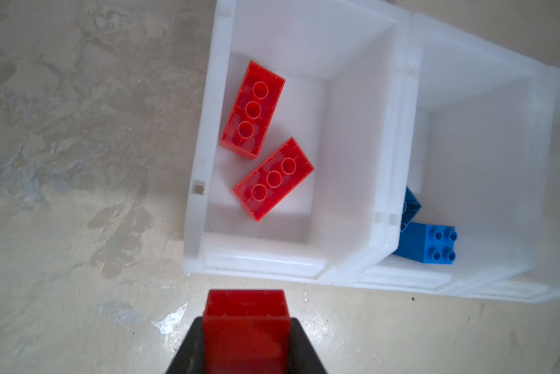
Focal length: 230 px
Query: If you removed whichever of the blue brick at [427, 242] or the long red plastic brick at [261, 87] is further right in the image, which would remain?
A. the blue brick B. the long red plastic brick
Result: B. the long red plastic brick
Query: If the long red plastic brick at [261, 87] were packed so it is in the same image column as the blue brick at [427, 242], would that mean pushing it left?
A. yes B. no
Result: B. no
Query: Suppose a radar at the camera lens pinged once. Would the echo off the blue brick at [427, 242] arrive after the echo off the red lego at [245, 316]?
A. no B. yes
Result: B. yes
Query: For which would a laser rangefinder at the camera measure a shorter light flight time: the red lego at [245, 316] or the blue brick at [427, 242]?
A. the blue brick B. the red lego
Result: B. the red lego
